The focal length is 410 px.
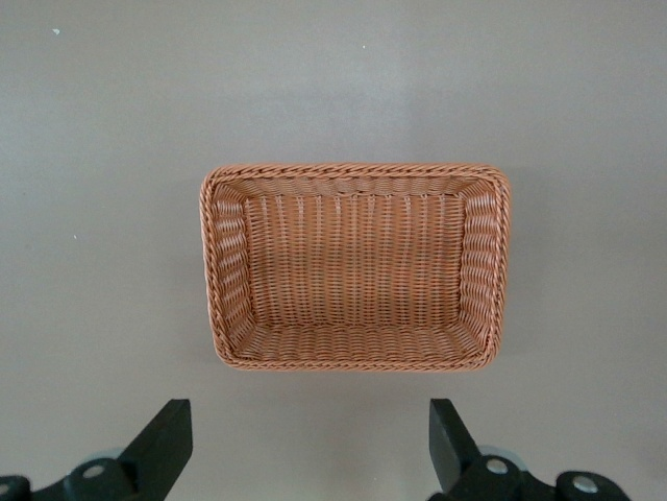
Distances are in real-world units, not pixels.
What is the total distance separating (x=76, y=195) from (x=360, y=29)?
1.325 ft

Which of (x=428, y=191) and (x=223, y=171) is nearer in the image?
(x=223, y=171)

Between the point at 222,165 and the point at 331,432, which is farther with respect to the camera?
the point at 331,432

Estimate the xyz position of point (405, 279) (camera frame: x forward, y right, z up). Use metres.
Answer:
(0.518, 0.089, -0.031)

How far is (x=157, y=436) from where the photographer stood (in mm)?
123

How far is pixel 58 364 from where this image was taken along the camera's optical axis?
0.56 metres

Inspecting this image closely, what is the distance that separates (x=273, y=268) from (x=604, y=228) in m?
0.42

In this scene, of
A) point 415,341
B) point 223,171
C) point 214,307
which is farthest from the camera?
point 415,341

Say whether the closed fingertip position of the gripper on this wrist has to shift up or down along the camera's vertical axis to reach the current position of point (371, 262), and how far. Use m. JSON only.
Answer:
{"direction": "up", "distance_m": 0.053}

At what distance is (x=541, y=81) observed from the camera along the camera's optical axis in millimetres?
468

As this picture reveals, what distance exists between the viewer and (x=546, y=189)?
494 millimetres

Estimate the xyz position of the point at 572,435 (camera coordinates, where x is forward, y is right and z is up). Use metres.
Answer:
(0.564, 0.332, -0.254)

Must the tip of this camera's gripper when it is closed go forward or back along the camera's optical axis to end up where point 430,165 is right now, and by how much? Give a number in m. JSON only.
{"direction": "forward", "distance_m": 0.270}

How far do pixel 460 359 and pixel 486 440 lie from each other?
0.585ft

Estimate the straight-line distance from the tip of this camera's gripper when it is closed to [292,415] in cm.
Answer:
43.8

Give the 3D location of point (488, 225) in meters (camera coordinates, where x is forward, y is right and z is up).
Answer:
(0.459, 0.173, 0.033)

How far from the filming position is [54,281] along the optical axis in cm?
53.2

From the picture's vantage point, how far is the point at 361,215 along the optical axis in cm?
50.2

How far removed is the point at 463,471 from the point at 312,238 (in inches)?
16.22

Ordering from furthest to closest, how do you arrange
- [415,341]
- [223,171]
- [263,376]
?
[263,376], [415,341], [223,171]

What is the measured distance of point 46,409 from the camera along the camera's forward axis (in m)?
0.57

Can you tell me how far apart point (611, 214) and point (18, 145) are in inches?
29.20

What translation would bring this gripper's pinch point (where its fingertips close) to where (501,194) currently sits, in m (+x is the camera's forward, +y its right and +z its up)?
(0.272, 0.189, 0.128)

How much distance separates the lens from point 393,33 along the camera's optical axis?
1.513ft

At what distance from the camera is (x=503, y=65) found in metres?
0.47

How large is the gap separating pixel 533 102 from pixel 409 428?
453 millimetres

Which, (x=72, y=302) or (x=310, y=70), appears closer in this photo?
(x=310, y=70)
